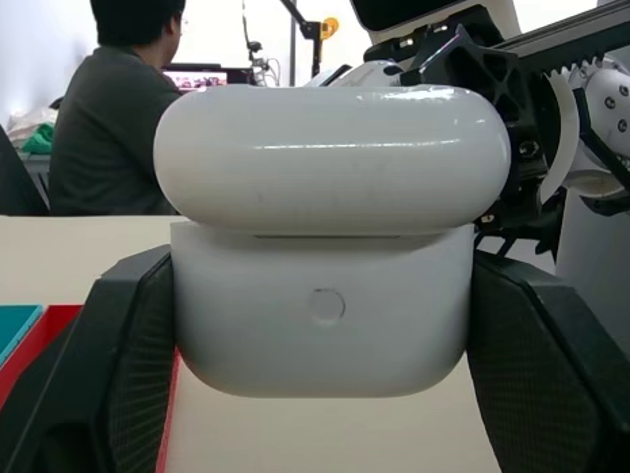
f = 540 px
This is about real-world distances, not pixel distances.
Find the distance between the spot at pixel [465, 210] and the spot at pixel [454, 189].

0.5cm

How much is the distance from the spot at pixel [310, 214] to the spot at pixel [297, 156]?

0.9cm

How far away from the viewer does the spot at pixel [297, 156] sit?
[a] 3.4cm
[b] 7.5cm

[b] 7.5cm

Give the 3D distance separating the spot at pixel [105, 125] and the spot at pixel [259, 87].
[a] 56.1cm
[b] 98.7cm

[b] 98.7cm

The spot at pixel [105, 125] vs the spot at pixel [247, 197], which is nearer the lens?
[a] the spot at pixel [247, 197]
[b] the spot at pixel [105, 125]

[a] the spot at pixel [247, 197]

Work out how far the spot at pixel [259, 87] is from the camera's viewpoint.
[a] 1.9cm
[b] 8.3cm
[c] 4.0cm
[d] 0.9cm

[b] 8.3cm

